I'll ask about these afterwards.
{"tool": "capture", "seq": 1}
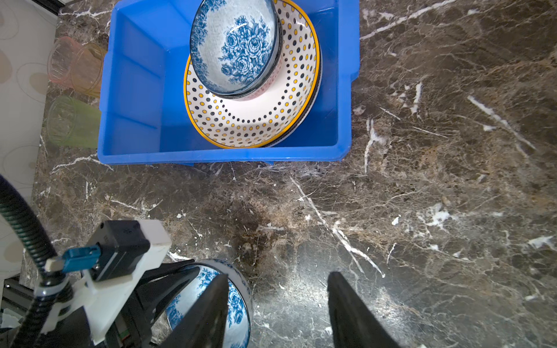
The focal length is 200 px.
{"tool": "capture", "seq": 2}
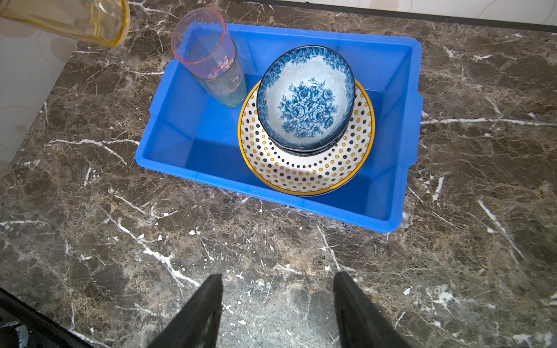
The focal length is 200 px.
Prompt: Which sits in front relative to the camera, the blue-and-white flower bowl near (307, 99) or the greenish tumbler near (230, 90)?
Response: The blue-and-white flower bowl.

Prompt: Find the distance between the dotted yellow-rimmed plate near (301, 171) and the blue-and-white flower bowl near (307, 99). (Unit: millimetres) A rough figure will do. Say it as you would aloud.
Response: One hundred one millimetres.

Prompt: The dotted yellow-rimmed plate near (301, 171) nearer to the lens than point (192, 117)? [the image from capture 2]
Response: Yes.

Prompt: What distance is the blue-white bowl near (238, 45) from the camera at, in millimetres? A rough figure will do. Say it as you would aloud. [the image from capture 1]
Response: Two hundred sixty millimetres.

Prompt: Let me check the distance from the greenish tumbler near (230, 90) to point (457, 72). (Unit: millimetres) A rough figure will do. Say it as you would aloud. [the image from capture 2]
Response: Three hundred ninety-seven millimetres.

